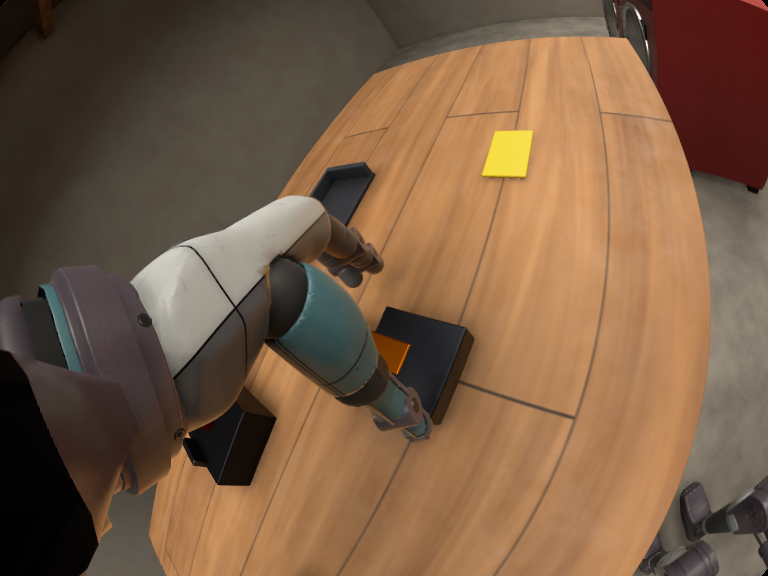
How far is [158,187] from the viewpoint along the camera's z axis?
5.248 feet

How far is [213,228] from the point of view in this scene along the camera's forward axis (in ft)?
6.714

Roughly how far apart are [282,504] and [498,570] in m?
0.235

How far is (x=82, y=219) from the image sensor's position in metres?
1.161

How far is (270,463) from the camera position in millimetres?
279

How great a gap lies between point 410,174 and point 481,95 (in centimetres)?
20.7

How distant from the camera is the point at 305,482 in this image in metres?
0.247

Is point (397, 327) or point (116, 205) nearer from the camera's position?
point (397, 327)

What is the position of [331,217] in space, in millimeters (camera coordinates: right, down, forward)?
(-31, -42, 164)

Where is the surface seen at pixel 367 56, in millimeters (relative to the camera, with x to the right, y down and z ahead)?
(-212, -2976, 2842)

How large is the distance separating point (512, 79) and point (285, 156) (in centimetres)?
252.3

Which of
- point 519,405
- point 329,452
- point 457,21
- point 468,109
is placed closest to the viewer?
point 519,405

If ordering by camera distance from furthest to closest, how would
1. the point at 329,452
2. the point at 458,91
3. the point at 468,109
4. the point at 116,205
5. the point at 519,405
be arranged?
the point at 116,205 → the point at 458,91 → the point at 468,109 → the point at 329,452 → the point at 519,405

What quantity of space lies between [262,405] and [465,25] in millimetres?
4318

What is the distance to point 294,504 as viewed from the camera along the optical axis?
0.785ft

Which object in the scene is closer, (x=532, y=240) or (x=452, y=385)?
(x=452, y=385)

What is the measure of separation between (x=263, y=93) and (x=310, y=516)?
9.572 ft

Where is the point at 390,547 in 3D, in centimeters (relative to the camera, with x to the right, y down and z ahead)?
(0.6, 22.5, 17.7)

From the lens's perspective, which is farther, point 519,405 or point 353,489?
point 353,489

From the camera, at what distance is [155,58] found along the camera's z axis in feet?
3.919

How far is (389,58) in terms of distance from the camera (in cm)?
313.5

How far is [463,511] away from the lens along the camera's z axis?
169 millimetres

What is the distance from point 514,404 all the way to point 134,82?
107.83 inches
